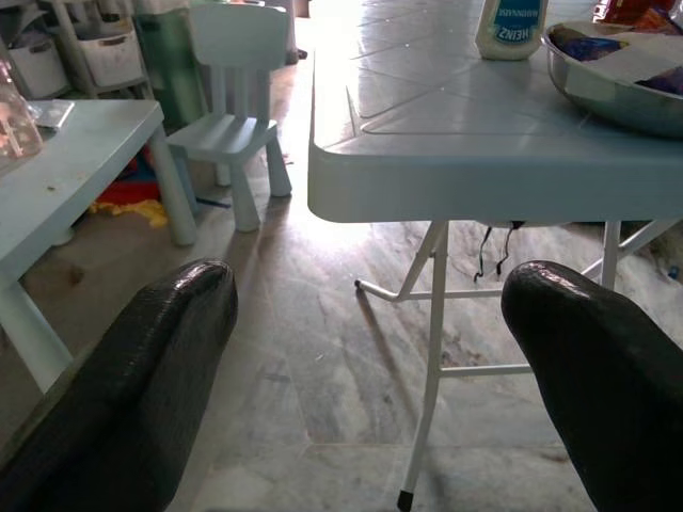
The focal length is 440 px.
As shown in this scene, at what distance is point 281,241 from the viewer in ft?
4.394

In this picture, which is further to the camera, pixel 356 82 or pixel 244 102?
pixel 244 102

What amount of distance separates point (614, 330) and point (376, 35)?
55.0 cm

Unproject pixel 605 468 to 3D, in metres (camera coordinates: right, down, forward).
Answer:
(0.043, 0.035, 0.069)

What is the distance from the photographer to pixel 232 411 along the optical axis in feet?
3.009

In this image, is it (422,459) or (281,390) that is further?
(281,390)

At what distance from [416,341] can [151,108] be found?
2.919 feet

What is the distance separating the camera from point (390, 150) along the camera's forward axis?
258 mm

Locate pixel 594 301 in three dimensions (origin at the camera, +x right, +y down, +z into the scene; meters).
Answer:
(0.044, 0.008, 0.075)

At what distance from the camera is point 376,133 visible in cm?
27.8

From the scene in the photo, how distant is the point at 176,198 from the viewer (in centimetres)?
122.8

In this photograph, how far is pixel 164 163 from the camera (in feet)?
3.835

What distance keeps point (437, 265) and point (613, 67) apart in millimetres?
481

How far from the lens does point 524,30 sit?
411 millimetres

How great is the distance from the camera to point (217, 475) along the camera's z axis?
0.828m

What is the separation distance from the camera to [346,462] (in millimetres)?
845

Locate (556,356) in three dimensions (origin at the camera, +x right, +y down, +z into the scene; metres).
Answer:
(0.041, 0.020, 0.082)

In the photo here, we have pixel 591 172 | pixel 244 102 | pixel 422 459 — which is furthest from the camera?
pixel 244 102

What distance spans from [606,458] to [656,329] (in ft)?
0.073

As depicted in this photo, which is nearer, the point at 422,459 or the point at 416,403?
the point at 422,459

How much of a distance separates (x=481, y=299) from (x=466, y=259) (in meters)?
0.167

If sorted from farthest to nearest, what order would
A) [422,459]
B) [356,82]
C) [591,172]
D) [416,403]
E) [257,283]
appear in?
[257,283], [416,403], [422,459], [356,82], [591,172]

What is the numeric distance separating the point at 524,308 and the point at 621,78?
27.4 cm
